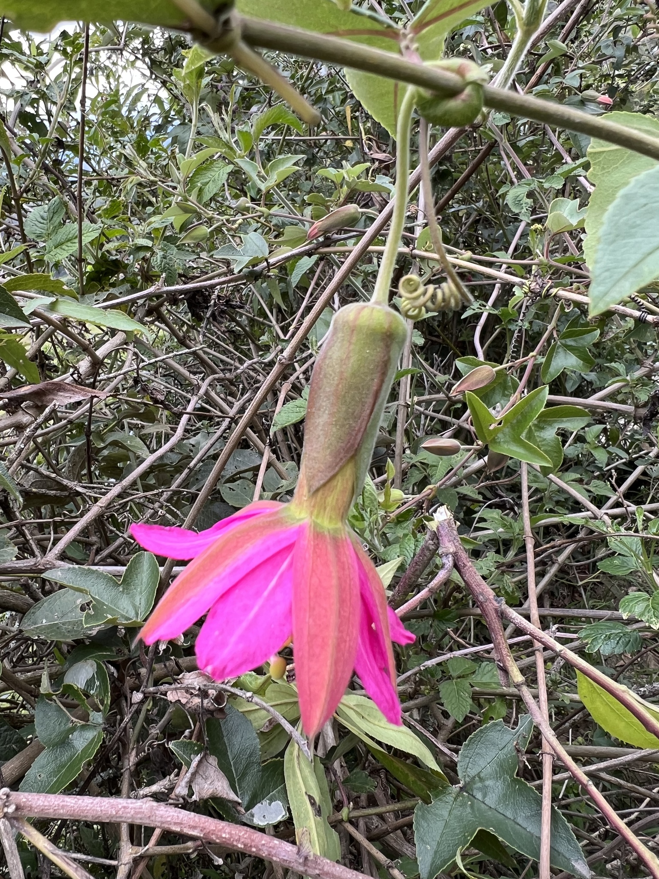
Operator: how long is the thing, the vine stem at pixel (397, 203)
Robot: I'd say 5.7 centimeters.
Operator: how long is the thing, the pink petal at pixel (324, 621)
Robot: I'd say 5.6 centimeters.
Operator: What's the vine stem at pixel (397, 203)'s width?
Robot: About 0.3 centimeters across.
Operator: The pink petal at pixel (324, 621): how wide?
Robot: 1.8 centimeters or so.
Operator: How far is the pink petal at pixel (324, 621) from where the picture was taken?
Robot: Depth: 22.8 centimeters.
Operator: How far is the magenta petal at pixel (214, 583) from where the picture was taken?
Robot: 24.1 centimeters, roughly.
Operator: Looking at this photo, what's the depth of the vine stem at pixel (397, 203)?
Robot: The depth is 22.2 centimeters.
